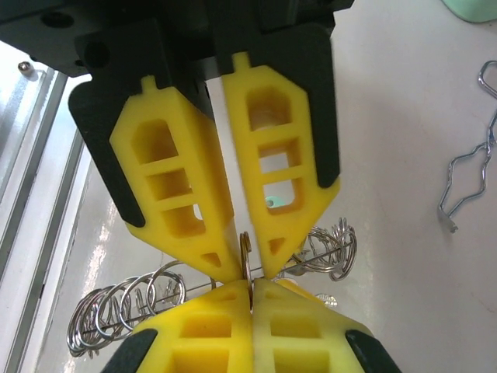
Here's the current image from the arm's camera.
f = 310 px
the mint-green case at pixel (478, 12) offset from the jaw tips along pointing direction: 32.9cm.
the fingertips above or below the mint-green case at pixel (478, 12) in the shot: Below.
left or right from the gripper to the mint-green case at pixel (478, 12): Right.
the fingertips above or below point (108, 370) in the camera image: Above.
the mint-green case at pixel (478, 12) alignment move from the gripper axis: Right: 25.8cm, then up: 9.4cm.
